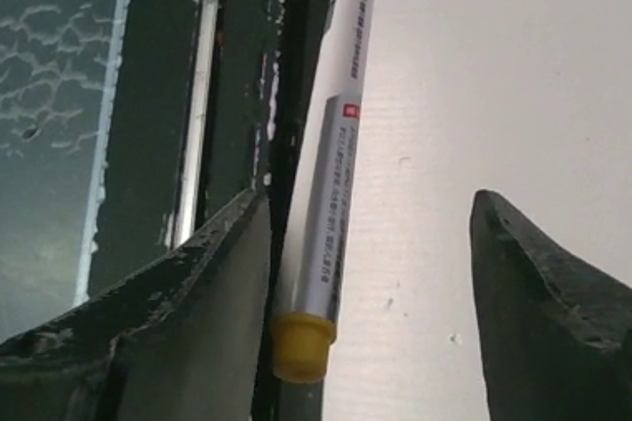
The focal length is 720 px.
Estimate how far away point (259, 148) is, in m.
0.42
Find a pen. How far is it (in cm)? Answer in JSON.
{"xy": [332, 143], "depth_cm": 13.2}
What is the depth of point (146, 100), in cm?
45.4
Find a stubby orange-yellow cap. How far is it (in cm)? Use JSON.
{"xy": [304, 345], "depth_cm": 11.0}
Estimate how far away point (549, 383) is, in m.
0.08
